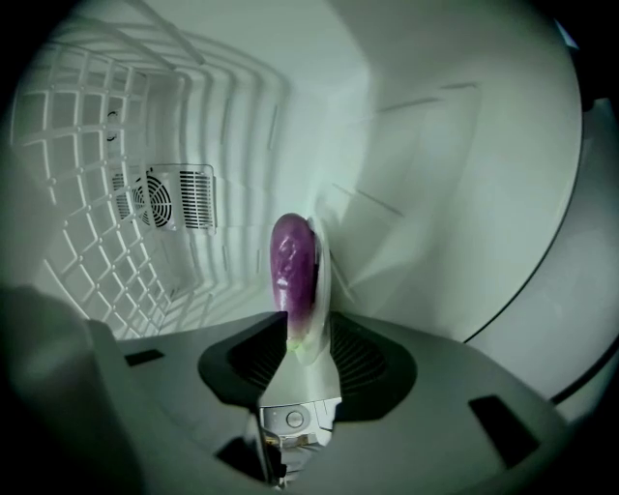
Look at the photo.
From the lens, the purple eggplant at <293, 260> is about 12 centimeters away.
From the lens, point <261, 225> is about 22 centimeters away.
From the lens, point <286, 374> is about 17 centimeters away.
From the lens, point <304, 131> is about 16 centimeters away.
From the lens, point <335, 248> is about 14 centimeters away.
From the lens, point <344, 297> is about 12 centimeters away.
